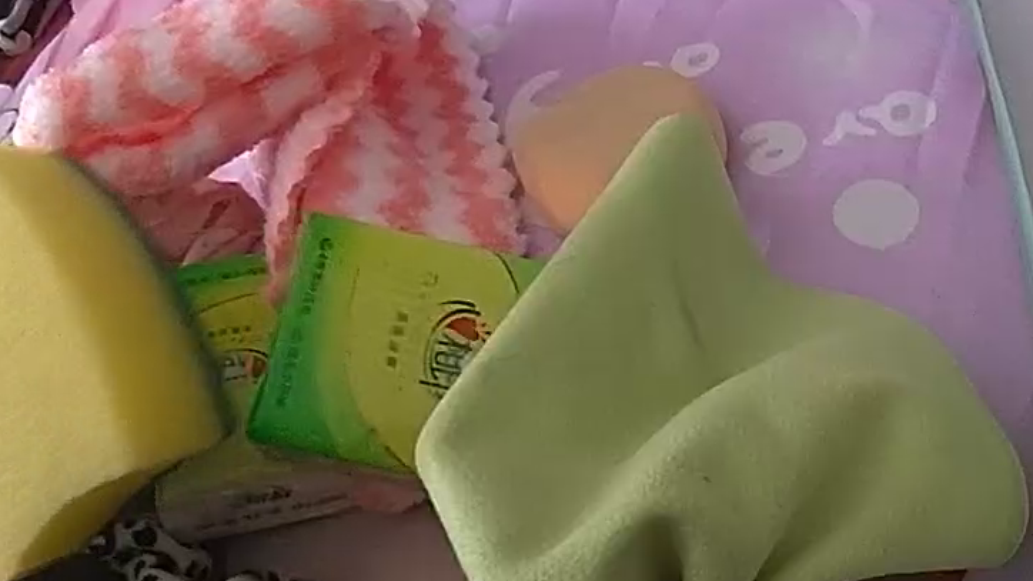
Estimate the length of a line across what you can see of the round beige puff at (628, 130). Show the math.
Physical size ≈ 4.8 cm
Edge pixels: (520, 182), (704, 94)
Size in pixels = √((704 - 520)² + (182 - 94)²) = 204 px
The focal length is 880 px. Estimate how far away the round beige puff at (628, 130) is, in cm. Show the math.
Distance = focal length · physical size / size in pixels = 880 · 4.8 / 204 = 20.7 cm
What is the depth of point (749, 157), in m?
0.20
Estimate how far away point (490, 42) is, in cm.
25.3
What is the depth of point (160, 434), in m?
0.13
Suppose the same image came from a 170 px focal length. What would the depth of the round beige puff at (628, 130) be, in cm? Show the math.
Distance = focal length · physical size / size in pixels = 170 · 4.8 / 204 = 4.0 cm
